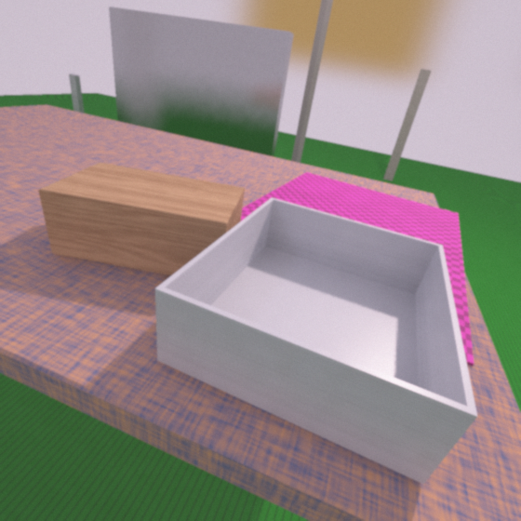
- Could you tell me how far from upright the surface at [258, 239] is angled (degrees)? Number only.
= 0
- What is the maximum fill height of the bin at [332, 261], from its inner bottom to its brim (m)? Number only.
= 0.05
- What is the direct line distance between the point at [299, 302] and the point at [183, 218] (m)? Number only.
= 0.12
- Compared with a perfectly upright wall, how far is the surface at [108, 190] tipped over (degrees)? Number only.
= 90
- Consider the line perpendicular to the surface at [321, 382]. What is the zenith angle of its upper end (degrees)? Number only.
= 90
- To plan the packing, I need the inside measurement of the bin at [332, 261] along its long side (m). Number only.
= 0.18
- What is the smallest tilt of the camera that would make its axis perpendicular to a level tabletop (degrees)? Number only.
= 59
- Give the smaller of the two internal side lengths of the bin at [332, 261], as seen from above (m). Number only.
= 0.16
